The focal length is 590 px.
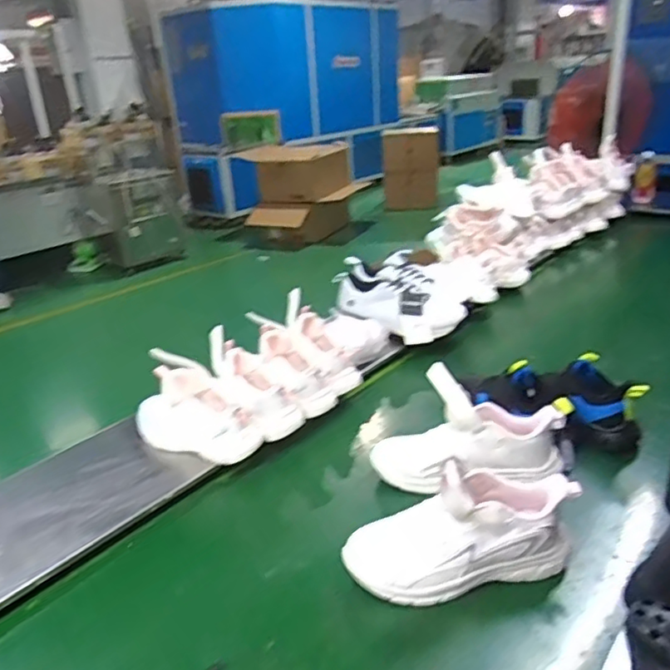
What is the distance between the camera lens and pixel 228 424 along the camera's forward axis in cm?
91.7

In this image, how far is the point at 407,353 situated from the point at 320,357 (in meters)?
0.285

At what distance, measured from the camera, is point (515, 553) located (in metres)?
0.692

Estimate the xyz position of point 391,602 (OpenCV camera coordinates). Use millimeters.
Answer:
(66, 313, 692)

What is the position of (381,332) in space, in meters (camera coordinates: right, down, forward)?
(0.100, -0.006, 1.258)

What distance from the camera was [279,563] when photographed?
743 mm

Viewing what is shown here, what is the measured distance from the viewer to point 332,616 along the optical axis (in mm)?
690

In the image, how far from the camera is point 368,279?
1351 mm

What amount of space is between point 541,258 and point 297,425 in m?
1.234

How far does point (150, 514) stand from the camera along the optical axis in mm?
838

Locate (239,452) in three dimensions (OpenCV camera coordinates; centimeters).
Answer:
(-14.8, 18.3, 91.9)

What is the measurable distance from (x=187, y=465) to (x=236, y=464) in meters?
0.086

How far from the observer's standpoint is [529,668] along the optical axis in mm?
628

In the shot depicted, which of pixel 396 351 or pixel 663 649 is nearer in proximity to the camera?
pixel 663 649

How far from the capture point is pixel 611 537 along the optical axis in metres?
0.785

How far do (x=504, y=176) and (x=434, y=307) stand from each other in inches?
29.96

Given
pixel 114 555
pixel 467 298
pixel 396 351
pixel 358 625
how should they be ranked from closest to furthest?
1. pixel 358 625
2. pixel 114 555
3. pixel 396 351
4. pixel 467 298

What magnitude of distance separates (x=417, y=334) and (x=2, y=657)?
919 millimetres

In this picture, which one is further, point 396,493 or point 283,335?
point 283,335

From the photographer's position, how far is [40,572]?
75.7cm

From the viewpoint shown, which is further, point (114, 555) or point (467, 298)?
point (467, 298)

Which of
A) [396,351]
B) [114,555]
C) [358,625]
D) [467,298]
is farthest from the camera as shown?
[467,298]

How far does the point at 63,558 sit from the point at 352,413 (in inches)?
23.22
